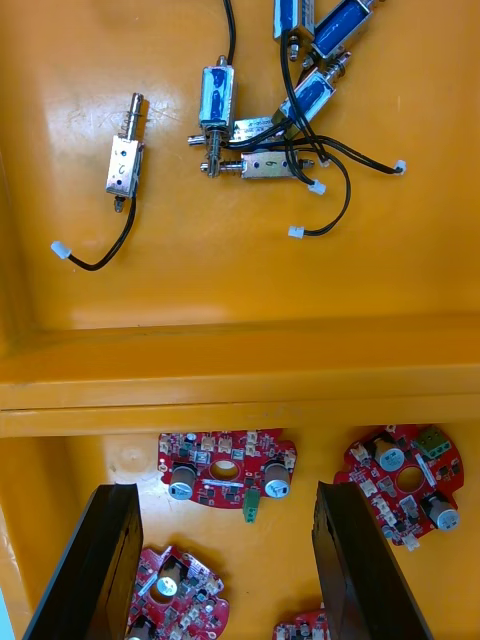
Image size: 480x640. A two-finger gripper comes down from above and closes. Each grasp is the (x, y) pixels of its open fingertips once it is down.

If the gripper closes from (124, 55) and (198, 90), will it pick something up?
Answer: No

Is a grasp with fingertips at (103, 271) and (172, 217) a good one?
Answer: No

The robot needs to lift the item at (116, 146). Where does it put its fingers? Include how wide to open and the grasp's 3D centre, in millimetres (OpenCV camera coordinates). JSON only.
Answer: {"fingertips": [[92, 176], [155, 203]], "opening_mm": 38, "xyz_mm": [-60, -68, 222]}

